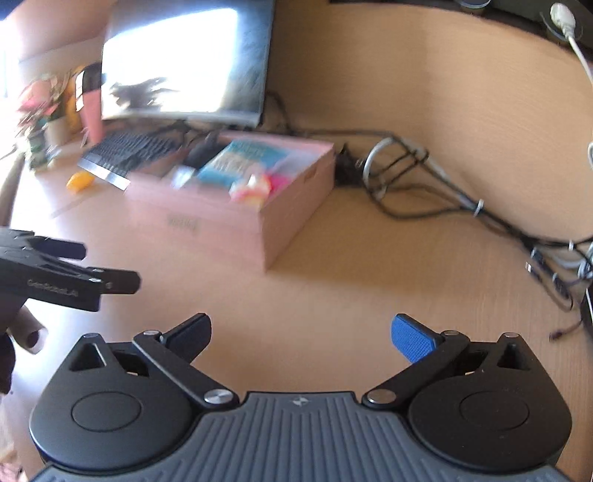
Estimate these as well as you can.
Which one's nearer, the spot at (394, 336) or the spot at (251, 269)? spot at (394, 336)
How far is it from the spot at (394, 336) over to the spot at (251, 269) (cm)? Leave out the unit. 16.3
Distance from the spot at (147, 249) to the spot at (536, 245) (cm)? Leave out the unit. 50.2
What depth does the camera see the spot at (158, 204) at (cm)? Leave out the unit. 27.0
